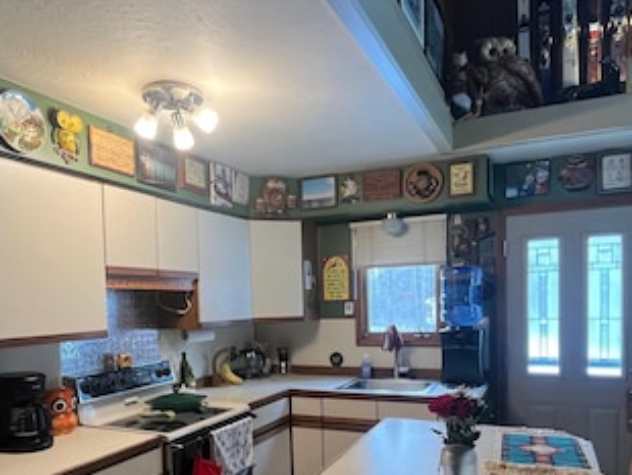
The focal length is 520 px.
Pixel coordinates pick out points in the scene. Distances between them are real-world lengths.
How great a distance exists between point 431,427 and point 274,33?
1.67 metres

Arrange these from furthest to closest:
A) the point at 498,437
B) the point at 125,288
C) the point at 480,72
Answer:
the point at 480,72 → the point at 125,288 → the point at 498,437

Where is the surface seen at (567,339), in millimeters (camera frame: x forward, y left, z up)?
(3333, -1594, -674)

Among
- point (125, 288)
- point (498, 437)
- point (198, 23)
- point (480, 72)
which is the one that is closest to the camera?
point (198, 23)

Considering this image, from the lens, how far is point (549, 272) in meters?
3.44

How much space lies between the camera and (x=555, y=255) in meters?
3.43

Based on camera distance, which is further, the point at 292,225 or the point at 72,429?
the point at 292,225

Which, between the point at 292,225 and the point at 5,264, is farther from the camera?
the point at 292,225

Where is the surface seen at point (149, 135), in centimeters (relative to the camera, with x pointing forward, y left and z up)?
(226, 70, 41)

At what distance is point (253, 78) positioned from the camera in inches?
85.0

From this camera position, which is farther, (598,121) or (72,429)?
(598,121)

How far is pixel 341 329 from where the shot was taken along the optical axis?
3.99m

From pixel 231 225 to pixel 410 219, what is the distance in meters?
1.26

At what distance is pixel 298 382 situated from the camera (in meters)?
3.64

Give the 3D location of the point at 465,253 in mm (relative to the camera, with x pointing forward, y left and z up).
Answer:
(3643, -1012, -144)

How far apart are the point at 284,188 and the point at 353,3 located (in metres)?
2.15

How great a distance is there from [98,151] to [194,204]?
0.77 m

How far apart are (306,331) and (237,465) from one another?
161 centimetres

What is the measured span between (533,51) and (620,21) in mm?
462

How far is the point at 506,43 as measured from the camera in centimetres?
356

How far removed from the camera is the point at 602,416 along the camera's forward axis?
3184 mm

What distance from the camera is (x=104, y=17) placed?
65.8 inches

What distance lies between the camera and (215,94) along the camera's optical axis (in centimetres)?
231
